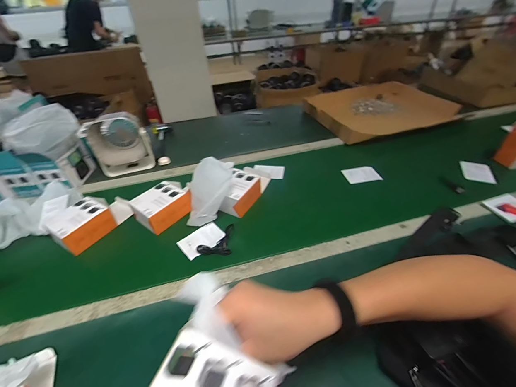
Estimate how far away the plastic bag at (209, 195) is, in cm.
61.2
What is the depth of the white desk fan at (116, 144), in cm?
81.3
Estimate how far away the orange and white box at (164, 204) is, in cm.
63.2
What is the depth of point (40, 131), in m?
0.64
